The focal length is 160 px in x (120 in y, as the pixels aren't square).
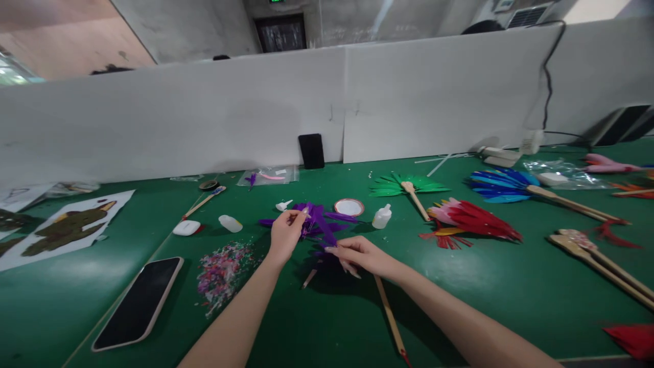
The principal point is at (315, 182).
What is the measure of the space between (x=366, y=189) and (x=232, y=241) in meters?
0.393

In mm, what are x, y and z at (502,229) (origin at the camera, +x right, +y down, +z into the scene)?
(371, 125, 321)

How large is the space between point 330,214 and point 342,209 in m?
0.045

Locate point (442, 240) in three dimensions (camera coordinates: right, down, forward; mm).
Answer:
(262, 158, 333)

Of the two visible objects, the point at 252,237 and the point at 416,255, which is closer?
the point at 416,255

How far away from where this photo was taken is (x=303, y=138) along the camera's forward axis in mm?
526

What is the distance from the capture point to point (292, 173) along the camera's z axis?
596mm

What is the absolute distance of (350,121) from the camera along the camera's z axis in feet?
1.623

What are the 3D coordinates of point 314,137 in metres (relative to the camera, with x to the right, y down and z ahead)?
(-0.003, -0.198, 0.530)

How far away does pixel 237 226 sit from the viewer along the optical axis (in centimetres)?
38.9

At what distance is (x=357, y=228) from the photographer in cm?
37.3

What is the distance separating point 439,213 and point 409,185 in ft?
0.417

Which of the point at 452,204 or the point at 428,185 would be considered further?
the point at 428,185

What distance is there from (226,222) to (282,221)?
0.519 ft

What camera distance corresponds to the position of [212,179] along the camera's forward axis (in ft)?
2.050

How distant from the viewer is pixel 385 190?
0.467 meters

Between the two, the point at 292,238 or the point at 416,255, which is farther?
the point at 416,255

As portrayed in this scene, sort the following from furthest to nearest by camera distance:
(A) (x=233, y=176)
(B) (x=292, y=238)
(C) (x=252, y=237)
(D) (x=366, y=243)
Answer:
(A) (x=233, y=176) → (C) (x=252, y=237) → (B) (x=292, y=238) → (D) (x=366, y=243)

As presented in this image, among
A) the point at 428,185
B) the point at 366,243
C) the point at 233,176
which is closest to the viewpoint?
the point at 366,243

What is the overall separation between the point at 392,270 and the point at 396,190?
0.305m

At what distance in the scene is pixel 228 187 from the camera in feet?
1.849

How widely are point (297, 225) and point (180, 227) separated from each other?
0.328m

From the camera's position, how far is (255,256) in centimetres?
33.7
